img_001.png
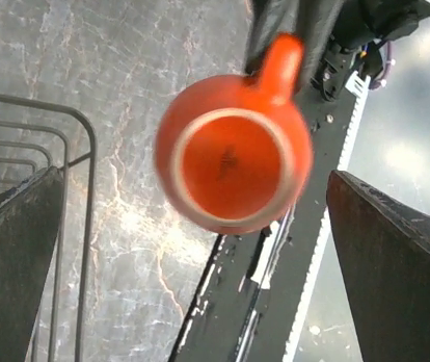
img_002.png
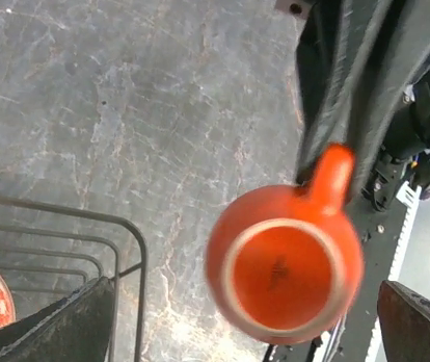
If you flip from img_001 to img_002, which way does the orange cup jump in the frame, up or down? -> down
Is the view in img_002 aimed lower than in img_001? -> no
